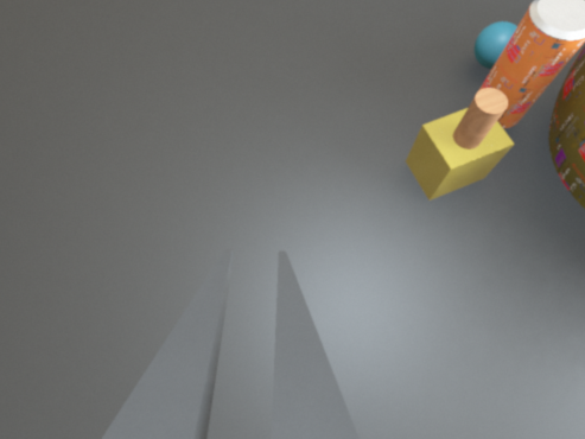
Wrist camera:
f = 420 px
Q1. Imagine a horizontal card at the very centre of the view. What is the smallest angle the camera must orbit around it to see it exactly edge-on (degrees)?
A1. about 68°

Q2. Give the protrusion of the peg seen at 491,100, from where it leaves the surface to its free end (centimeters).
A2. about 5.2 cm

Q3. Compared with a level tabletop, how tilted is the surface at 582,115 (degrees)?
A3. about 85°

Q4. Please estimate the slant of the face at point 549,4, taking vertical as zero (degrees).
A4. about 90°

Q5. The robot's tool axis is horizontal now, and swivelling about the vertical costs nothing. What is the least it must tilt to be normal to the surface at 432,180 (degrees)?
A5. about 0°

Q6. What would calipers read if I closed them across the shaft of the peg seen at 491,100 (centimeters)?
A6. about 2.5 cm

